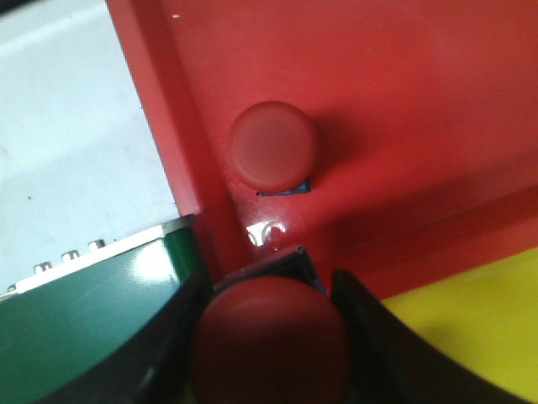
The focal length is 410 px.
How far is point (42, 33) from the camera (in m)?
0.265
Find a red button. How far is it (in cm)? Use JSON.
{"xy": [273, 138], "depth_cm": 17.0}
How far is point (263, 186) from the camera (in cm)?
17.0
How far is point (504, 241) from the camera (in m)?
0.200
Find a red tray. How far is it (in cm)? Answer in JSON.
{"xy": [417, 90], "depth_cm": 23.9}
